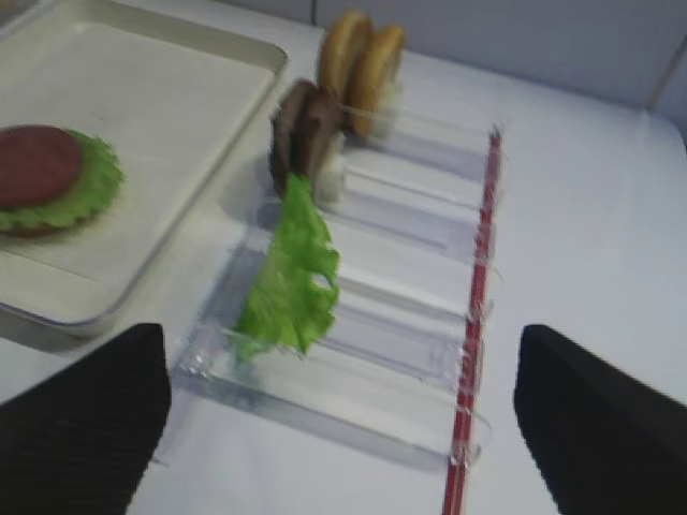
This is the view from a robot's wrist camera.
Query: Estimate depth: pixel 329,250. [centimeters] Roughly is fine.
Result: 28
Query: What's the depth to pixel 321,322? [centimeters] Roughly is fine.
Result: 28
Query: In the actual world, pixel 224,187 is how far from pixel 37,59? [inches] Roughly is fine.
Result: 10
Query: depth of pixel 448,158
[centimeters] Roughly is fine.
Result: 51
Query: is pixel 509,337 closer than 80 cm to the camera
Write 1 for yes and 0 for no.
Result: 1
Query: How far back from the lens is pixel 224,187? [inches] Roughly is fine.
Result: 17
